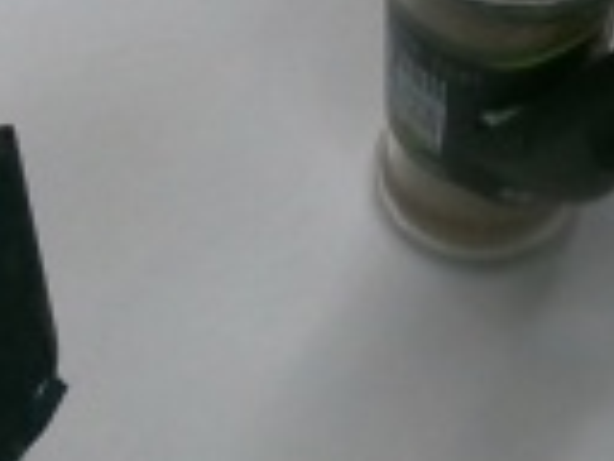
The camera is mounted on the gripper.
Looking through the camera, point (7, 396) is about 3.4 inches away.
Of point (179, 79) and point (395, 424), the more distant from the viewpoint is point (179, 79).
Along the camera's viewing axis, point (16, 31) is 9.5 inches out.
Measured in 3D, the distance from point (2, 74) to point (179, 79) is 1.4 inches.
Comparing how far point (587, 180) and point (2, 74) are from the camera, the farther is point (2, 74).
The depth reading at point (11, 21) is 9.6 inches.
